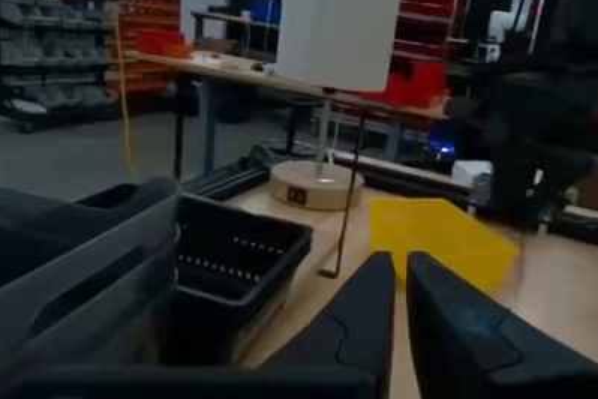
Distance the end effector must still advance to come level with the black slatted basket at (243,249)? Use a full sentence.
Along the tool axis, the black slatted basket at (243,249) sits beyond the tool tip by 21.7cm.
Estimate how far the black slatted basket at (243,249) sits to the left or right of the gripper tips. Use a full sentence.
The lateral shift required before the jaws line up with the black slatted basket at (243,249) is 9.6cm left.
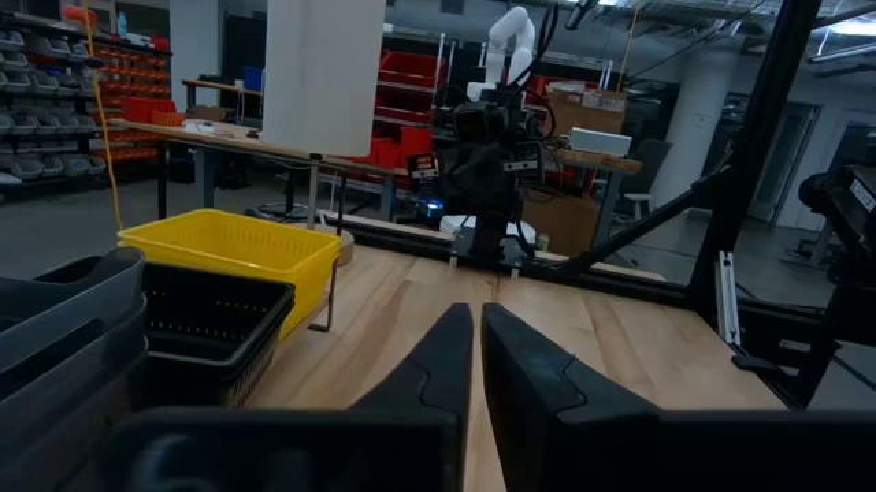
Distance the end effector must still advance to come level with the yellow basket at (290,252)? Use a full sentence.
Along the tool axis, the yellow basket at (290,252) sits beyond the tool tip by 36.5cm.
Estimate how far the yellow basket at (290,252) sits to the left or right of the gripper tips. Use a full sentence.
The lateral shift required before the jaws line up with the yellow basket at (290,252) is 17.9cm left.
